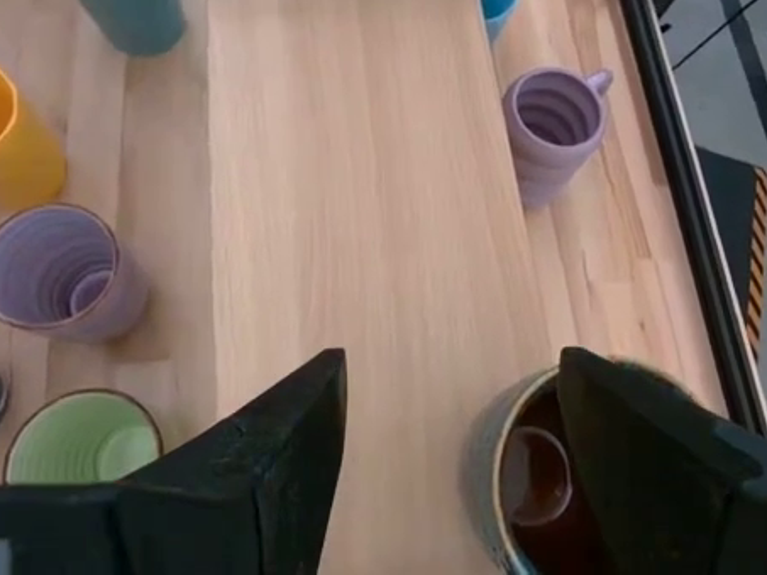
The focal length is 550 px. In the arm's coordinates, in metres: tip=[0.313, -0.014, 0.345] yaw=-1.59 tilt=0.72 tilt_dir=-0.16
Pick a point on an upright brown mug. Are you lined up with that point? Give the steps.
Upright brown mug: pixel (549, 472)
Where the gripper would land if lowered vertically: (379, 438)
Gap right in the picture ≈ 0.096 m
Gap up in the picture ≈ -0.018 m
Picture right, in the arm's axes = (cos(yaw), sin(yaw)) = (cos(-1.59), sin(-1.59)) = (-0.019, -1.000)
Picture up, in the arm's axes = (-sin(yaw), cos(yaw)) = (1.000, -0.019)
Move = gap right * picture right + gap up * picture up = 0.096 * (-0.019, -1.000) + (-0.018) * (1.000, -0.019) = (-0.020, -0.096) m
New position = tip + move = (0.313, -0.014) + (-0.020, -0.096) = (0.293, -0.110) m
Length of the move = sqrt((-0.020)^2 + (-0.096)^2) = 0.098 m
Lined up (within 0.02 m)? 0.098 >= 0.02, so no
